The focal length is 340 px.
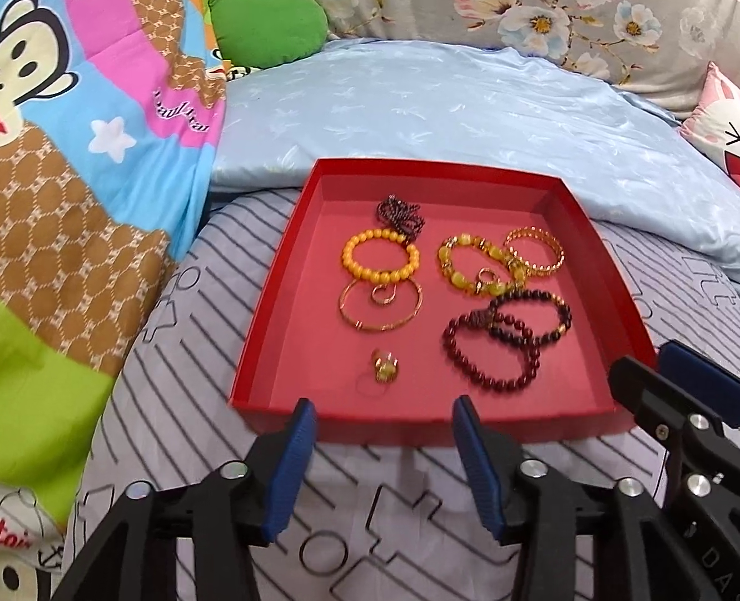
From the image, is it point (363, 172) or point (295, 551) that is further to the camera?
point (363, 172)

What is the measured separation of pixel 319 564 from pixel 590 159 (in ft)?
1.652

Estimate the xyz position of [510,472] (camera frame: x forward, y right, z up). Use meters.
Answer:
(0.073, 0.035, -0.043)

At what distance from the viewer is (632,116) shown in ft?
1.960

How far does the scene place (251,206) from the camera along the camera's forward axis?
33.3 cm

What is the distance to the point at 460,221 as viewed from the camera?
308 mm

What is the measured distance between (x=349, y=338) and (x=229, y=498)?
16.8cm

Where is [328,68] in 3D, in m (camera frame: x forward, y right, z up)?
(0.615, -0.093, 0.505)

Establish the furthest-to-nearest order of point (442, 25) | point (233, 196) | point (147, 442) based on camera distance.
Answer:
1. point (442, 25)
2. point (233, 196)
3. point (147, 442)

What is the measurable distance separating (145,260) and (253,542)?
0.930ft

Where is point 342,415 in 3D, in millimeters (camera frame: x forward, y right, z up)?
(143, -12, -50)

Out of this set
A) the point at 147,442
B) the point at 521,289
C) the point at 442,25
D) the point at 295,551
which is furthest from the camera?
the point at 442,25

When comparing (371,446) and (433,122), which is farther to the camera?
(433,122)

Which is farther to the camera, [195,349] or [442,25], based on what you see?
[442,25]

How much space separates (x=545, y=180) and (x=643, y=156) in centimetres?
34.7

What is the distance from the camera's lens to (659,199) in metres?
0.315

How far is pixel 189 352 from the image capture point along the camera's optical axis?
0.221 metres

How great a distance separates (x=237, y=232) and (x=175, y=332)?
0.390 feet

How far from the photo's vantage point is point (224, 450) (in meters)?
0.177

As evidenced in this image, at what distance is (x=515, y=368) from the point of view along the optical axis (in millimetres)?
209

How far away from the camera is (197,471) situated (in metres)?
0.167

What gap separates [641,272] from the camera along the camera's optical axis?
26.9 centimetres

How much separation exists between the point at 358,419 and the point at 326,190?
0.243m
